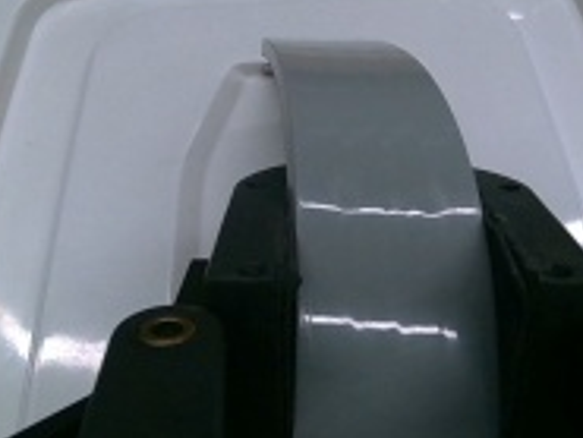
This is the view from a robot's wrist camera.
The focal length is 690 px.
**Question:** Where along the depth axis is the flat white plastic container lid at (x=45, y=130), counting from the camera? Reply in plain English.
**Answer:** The camera's distance to the flat white plastic container lid at (x=45, y=130) comes out to 6.0 in.

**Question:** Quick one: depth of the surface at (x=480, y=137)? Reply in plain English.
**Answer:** From the viewpoint of this photo, the surface at (x=480, y=137) is 5.6 in away.

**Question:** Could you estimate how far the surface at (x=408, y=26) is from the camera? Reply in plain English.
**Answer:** The distance from the camera to the surface at (x=408, y=26) is 6.4 in.

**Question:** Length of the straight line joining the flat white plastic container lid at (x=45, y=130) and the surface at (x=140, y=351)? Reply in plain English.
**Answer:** The surface at (x=140, y=351) lies at a distance from the flat white plastic container lid at (x=45, y=130) of about 4.0 in.

